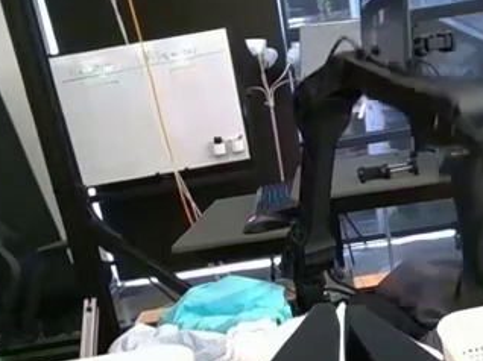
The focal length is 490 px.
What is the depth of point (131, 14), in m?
3.275
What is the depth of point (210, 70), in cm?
335.4
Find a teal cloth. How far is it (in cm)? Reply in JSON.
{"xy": [230, 301], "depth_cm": 78.9}
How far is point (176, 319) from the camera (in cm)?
77.3
